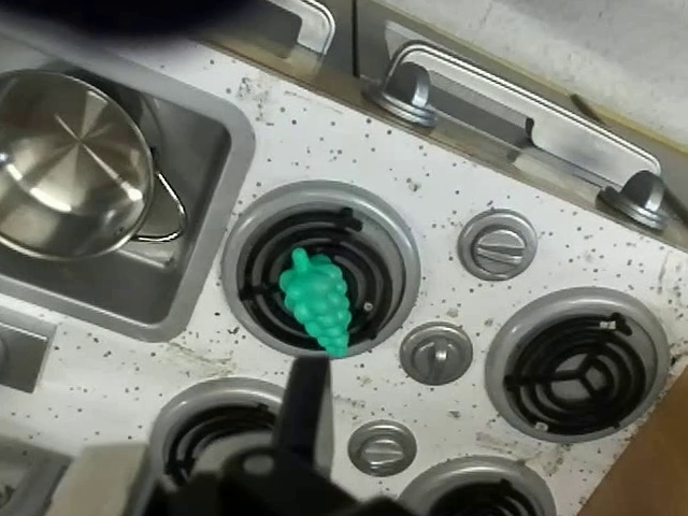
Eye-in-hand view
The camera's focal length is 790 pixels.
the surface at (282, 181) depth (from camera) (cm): 51.9
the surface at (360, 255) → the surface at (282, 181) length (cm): 7.0
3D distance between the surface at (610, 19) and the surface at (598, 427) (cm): 66.4
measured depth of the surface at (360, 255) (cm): 52.3
